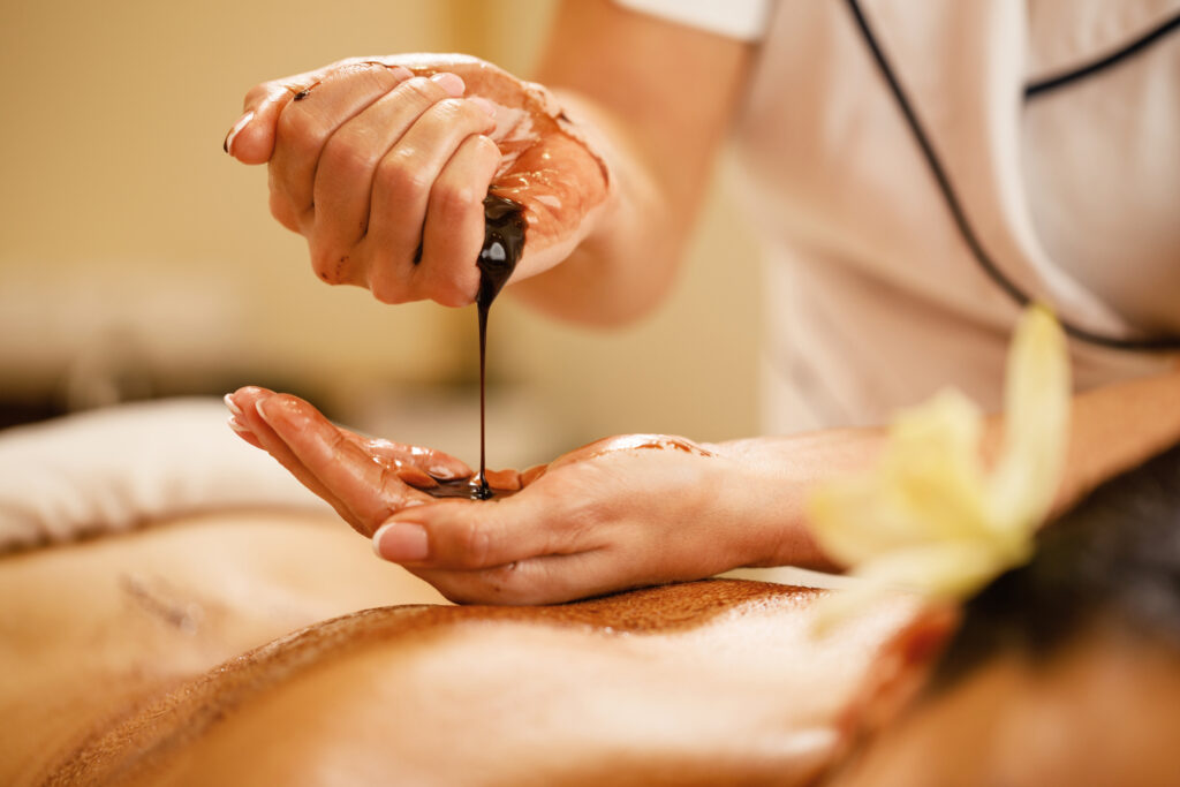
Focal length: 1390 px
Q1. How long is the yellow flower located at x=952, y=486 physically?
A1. 9.5 centimeters

